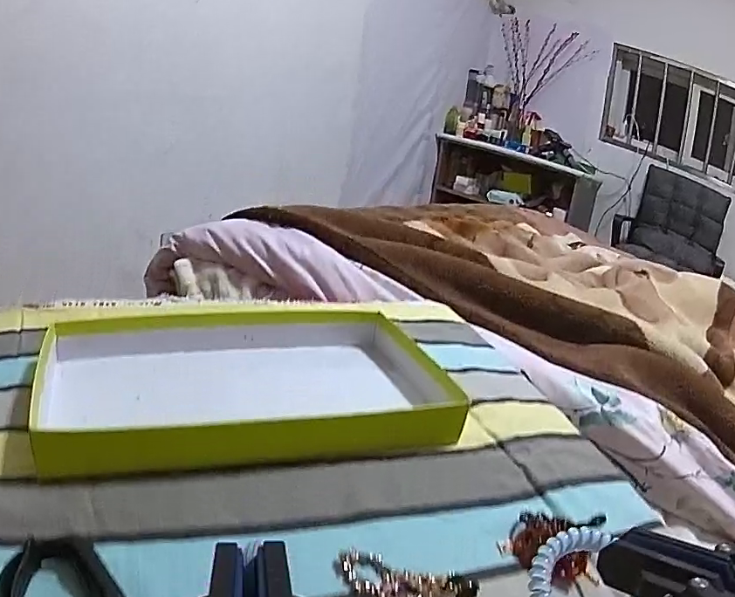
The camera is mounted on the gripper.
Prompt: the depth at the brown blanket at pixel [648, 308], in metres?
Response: around 0.935 m

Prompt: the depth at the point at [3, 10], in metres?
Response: around 0.896 m

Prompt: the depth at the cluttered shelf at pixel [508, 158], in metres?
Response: around 2.546 m

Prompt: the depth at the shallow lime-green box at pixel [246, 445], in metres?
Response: around 0.288 m

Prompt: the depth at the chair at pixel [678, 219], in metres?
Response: around 2.181 m

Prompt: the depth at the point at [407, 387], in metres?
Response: around 0.423 m

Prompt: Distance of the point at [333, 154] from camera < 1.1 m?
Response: nope

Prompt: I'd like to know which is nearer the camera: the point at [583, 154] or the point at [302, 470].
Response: the point at [302, 470]

